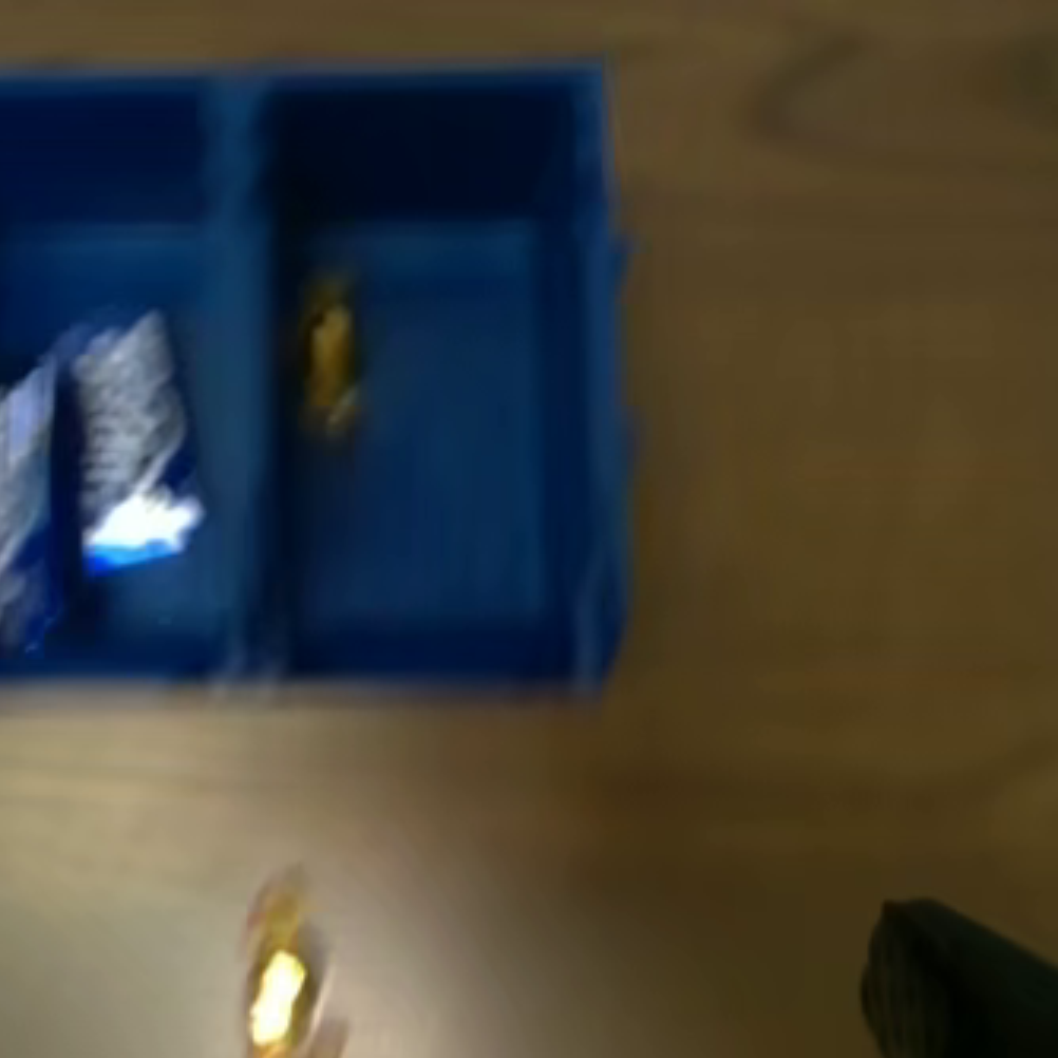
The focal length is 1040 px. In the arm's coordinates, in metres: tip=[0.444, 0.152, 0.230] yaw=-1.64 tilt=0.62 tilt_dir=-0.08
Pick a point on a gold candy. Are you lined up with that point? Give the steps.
Gold candy: pixel (327, 353)
Going straight down, the gripper lands at: (393, 767)
Gap right in the image ≈ -0.025 m
Gap up in the image ≈ 0.136 m
Image right, in the arm's axes = (cos(yaw), sin(yaw)) = (cos(-1.64), sin(-1.64)) = (-0.069, -0.998)
Image up, in the arm's axes = (-sin(yaw), cos(yaw)) = (0.998, -0.069)
Move = gap right × image right + gap up × image up = -0.025 × (-0.069, -0.998) + 0.136 × (0.998, -0.069) = (0.137, 0.016) m
Goal = tip + move = (0.444, 0.152) + (0.137, 0.016) = (0.581, 0.168) m
Length of the move = √(0.137² + 0.016²) = 0.138 m
Lined up (within 0.02 m)? 0.138 ≥ 0.02, so no
